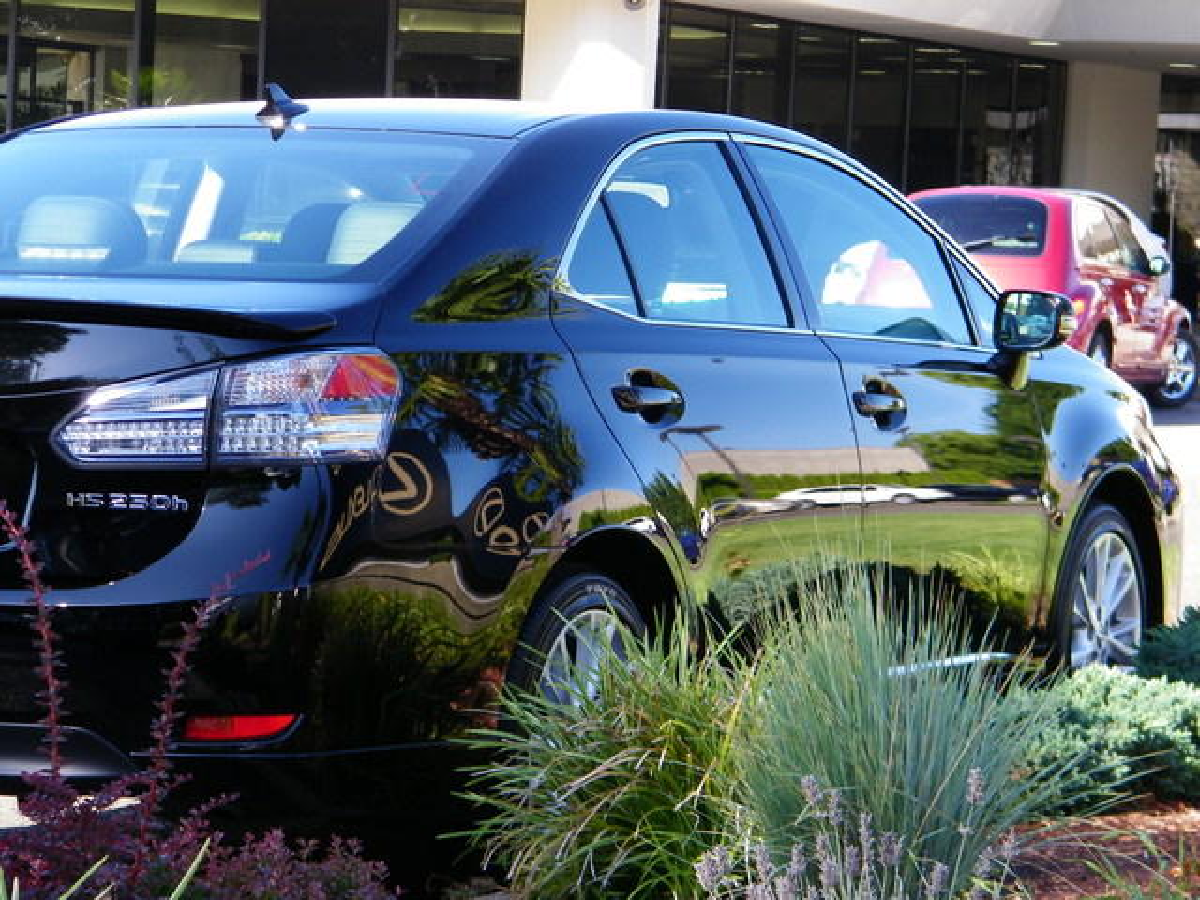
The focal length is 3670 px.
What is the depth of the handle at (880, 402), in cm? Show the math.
Edges: (854, 403), (905, 403)
True span ≈ 10.4 cm
Span in pixels = 905 - 854 = 51 px
Depth = focal length * true span / span in pixels = 3670 * 10.4 / 51 = 748.4 cm
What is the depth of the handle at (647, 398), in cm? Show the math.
Edges: (613, 397), (683, 403)
True span ≈ 12.6 cm
Span in pixels = sqrt((683 - 613)^2 + (403 - 397)^2) = 70 px
Depth = focal length * true span / span in pixels = 3670 * 12.6 / 70 = 660.6 cm
